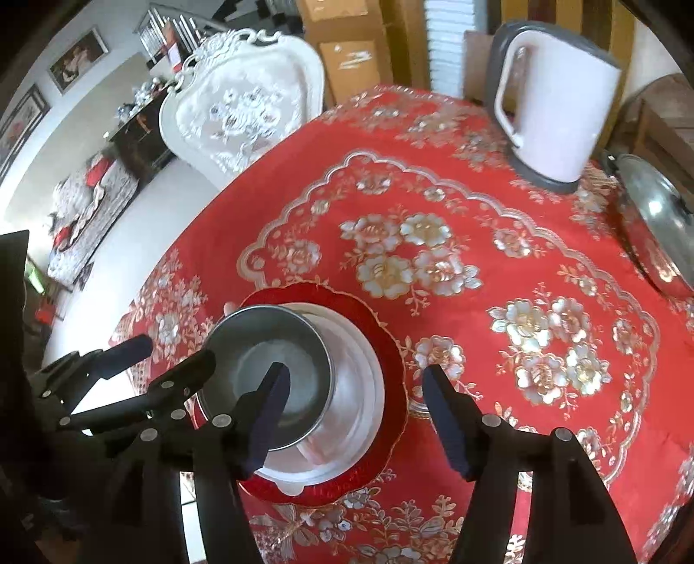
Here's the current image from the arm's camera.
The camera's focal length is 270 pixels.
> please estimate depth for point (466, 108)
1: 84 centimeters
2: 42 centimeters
2
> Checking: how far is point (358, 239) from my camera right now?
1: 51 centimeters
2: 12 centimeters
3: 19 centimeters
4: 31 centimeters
4
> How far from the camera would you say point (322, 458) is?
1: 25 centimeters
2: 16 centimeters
2
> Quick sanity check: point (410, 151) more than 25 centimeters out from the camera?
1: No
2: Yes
2
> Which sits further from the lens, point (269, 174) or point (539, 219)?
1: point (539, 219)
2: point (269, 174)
2
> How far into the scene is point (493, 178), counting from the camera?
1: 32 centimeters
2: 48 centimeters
1
